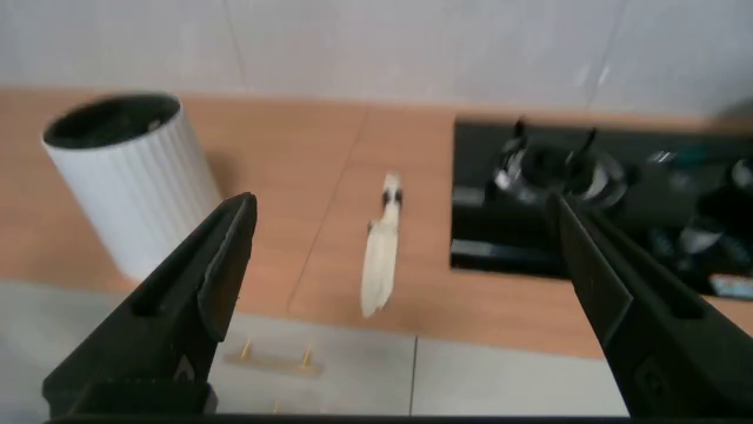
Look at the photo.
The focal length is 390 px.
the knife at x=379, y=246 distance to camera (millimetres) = 521
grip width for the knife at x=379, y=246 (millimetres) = 42
